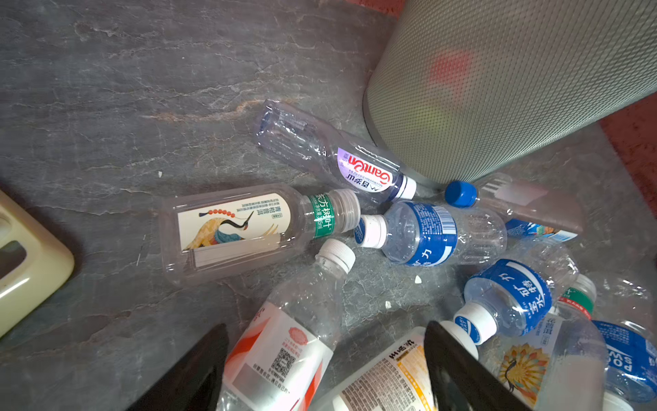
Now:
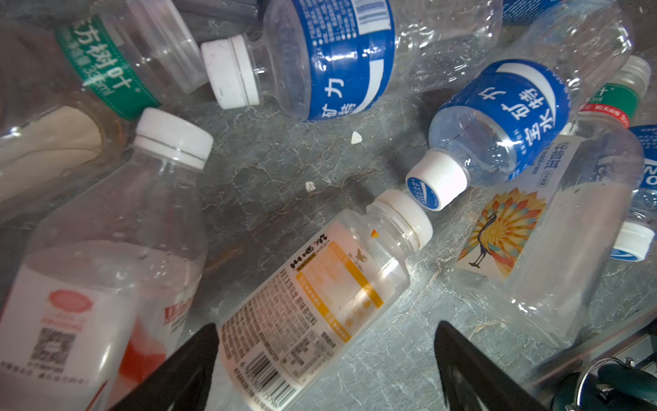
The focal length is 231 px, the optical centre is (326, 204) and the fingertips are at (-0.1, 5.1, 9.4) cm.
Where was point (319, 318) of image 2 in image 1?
[417, 398]
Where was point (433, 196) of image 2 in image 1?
[476, 332]
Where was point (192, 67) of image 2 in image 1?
[354, 222]
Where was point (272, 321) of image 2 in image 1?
[385, 392]
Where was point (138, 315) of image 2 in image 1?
[322, 357]
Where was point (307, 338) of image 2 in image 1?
[409, 410]
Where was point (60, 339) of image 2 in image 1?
[287, 358]
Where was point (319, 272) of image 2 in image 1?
[413, 364]
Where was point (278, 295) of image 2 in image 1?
[386, 375]
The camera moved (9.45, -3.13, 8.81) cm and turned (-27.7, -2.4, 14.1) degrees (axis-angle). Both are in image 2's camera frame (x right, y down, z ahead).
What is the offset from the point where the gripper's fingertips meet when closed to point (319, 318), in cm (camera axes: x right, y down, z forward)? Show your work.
Same point in image 1: (417, 398)
Lens distortion: small
With the camera's turn undone = (417, 398) rotated by (27.7, 2.4, -14.1) degrees = (433, 235)
Parallax in x = 433 - 319 = 114 px
Pixels from centre = 433 - 326 = 107 px
Depth = (focal length · move right - pixels from centre · move ahead) / parallax = (231 · 9.45 - 107 · 8.81) / 114 = (2182.95 - 942.67) / 114 = 1240.28 / 114 = 10.9 cm
Right of the camera ≈ -0.3 cm
Down from the camera ≈ 5.0 cm
From the fingertips = (right, down, depth) - fingertips = (-0.3, 5.0, 10.9) - (-0.1, 5.1, 9.4) = (-0.2, -0.1, 1.5) cm
Between the fingers? maybe
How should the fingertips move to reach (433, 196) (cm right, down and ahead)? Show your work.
Same point in image 1: (476, 332)
Lens distortion: small
With the camera's turn undone = (476, 332) rotated by (27.7, 2.4, -14.1) degrees = (487, 175)
Parallax in x = 487 - 433 = 54 px
Pixels from centre = 487 - 326 = 161 px
Depth = (focal length · move right - pixels from centre · move ahead) / parallax = (231 · 9.45 - 161 · 8.81) / 54 = (2182.95 - 1418.41) / 54 = 764.54 / 54 = 14.2 cm
Right of the camera = (x - centre x) · depth / focal length = (433 - 326) · 14.2 / 231 = 6.6 cm
Down from the camera = (y - centre y) · depth / focal length = (196 - 204) · 14.2 / 231 = -0.5 cm
From the fingertips = (right, down, depth) - fingertips = (6.6, -0.5, 14.2) - (-0.1, 5.1, 9.4) = (6.7, -5.6, 4.8) cm
Between the fingers? no
